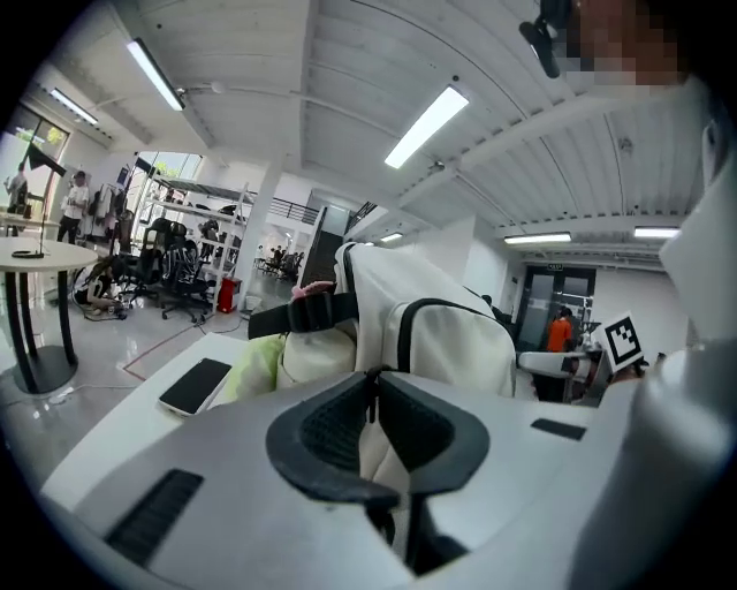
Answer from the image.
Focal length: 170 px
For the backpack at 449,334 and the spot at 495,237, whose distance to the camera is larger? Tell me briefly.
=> the spot at 495,237
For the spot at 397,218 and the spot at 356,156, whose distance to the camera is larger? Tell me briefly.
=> the spot at 397,218
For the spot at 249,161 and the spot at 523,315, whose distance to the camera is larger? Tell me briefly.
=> the spot at 523,315
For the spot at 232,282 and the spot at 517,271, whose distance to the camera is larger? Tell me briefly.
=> the spot at 517,271
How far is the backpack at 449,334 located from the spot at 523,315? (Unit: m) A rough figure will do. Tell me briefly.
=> About 5.2 m apart.
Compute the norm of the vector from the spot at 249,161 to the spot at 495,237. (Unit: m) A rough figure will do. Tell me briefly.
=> It's about 5.0 m.
